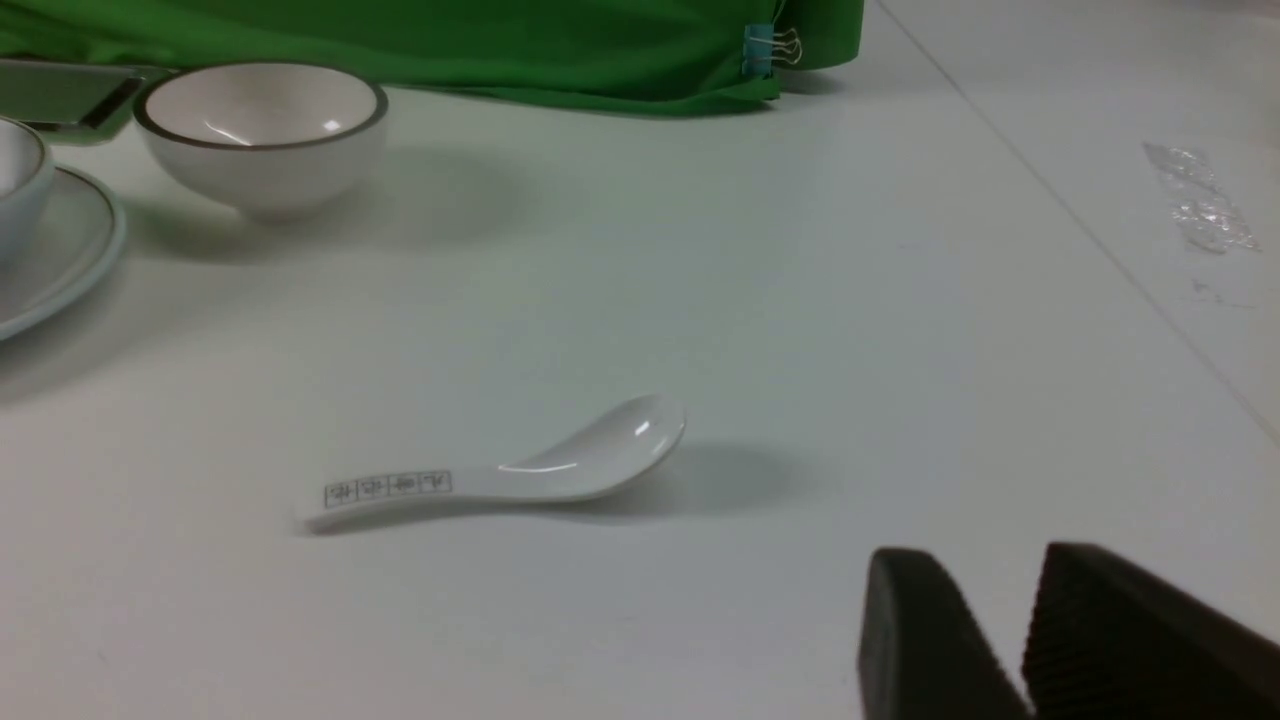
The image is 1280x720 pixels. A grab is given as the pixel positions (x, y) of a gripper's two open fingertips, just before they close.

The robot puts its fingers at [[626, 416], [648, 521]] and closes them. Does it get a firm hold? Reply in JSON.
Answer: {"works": true}

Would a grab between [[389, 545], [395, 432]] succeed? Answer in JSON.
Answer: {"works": false, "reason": "off_balance"}

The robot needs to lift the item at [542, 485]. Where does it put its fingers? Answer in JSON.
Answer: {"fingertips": [[589, 398], [632, 550]]}

